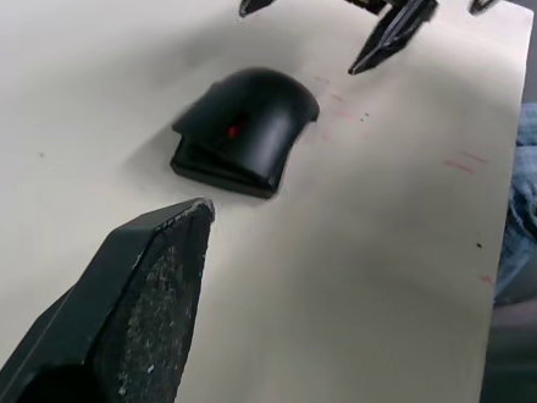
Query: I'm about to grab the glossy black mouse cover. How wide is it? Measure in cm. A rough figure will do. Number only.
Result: 6
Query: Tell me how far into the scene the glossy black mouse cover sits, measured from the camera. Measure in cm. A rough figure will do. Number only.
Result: 26
